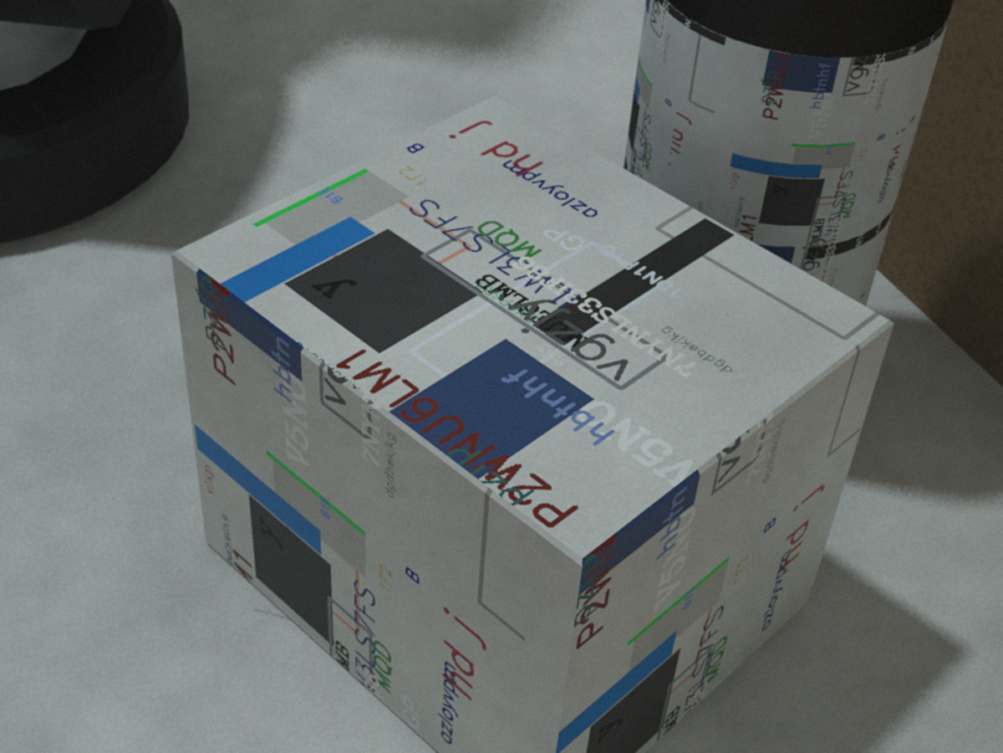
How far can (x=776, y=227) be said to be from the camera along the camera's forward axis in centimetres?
33.4

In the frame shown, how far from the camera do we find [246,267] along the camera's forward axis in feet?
0.949

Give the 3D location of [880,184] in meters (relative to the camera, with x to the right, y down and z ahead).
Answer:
(0.087, -0.044, 0.336)

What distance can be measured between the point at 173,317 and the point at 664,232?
0.166 meters

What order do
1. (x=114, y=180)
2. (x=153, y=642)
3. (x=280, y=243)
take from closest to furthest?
(x=280, y=243) < (x=153, y=642) < (x=114, y=180)

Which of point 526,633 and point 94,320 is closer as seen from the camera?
point 526,633

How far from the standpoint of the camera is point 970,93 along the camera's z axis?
0.391 m

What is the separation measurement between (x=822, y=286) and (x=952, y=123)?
131mm

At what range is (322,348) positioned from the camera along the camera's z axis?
273 mm

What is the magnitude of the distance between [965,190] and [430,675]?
0.210 metres

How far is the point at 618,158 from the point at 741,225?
0.155 metres

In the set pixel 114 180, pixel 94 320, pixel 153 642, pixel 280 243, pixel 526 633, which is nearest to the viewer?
pixel 526 633

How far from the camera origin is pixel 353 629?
313mm

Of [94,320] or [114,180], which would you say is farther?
[114,180]

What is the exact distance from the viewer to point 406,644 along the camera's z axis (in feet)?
0.977

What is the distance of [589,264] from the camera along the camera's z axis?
0.296m

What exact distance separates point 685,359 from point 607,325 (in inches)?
0.67

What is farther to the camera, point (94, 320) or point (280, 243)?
point (94, 320)

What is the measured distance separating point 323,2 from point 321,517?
1.011ft

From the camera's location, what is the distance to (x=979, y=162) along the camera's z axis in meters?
0.395

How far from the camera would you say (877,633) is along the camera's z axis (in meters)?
0.342

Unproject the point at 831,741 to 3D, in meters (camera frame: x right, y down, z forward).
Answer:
(0.072, 0.080, 0.319)

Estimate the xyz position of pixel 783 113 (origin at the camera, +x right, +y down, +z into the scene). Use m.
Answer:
(0.061, -0.057, 0.314)
